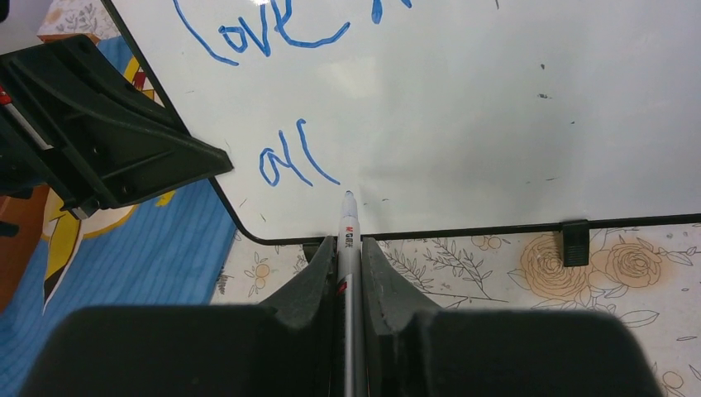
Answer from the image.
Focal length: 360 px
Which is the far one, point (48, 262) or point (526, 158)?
Point (48, 262).
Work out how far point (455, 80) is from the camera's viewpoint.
16.7 cm.
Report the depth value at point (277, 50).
17.8 cm.
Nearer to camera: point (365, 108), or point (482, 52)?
Point (482, 52).
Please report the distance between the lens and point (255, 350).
3.8 cm.
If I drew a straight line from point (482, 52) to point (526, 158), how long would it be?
5.9 cm.
